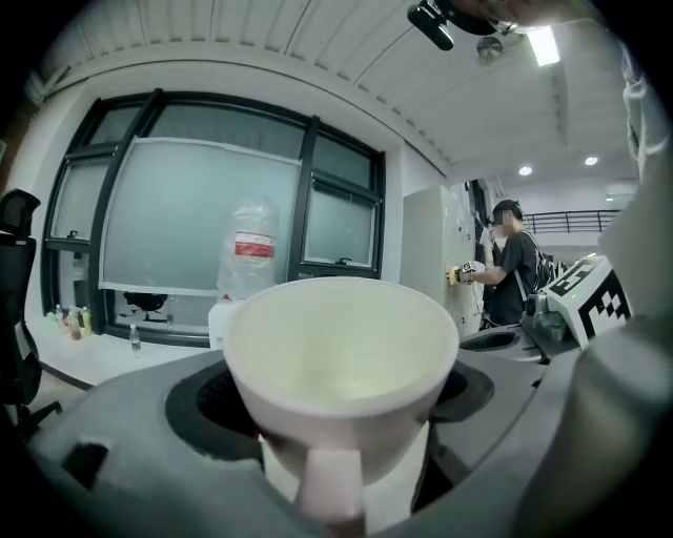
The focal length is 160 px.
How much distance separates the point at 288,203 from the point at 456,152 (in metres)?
2.465

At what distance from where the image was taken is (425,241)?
1233 mm

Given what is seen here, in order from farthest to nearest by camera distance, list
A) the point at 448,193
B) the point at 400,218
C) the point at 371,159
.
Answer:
1. the point at 371,159
2. the point at 400,218
3. the point at 448,193

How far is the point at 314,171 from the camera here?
4.111 feet

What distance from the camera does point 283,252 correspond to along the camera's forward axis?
124.7 centimetres

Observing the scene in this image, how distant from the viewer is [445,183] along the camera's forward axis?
202.8cm

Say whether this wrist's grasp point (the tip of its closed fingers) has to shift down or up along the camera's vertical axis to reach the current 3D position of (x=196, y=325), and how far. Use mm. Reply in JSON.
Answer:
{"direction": "down", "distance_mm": 388}

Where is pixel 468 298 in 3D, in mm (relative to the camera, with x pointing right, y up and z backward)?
(1346, -304, -1349)

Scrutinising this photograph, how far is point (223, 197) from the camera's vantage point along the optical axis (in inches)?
38.84

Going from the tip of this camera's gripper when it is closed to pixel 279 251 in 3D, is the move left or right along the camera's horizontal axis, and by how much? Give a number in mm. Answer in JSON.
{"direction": "left", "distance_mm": 474}

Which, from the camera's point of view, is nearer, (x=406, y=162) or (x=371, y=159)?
(x=406, y=162)

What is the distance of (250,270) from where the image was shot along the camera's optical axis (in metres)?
0.611

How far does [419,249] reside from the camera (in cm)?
128.3

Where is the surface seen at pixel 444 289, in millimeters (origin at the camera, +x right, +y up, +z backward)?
(831, -156, -1096)

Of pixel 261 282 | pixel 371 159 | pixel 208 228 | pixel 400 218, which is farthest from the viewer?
pixel 371 159

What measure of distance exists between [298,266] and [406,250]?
0.975m

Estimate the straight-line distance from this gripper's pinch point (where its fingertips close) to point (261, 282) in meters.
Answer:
0.646

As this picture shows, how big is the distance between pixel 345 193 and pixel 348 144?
27.11 inches

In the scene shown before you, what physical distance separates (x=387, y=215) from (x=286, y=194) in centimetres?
104.4

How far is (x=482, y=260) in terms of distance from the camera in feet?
6.325

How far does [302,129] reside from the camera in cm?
130.7

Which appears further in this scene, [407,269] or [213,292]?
[407,269]

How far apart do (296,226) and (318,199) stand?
0.380 metres

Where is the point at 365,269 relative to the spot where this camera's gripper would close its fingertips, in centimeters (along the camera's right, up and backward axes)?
(27.8, 5.2, -148.6)

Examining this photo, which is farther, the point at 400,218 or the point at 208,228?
the point at 400,218

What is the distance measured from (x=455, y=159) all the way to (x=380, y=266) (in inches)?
84.47

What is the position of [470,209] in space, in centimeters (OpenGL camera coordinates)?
(279.2, 125.7, -264.5)
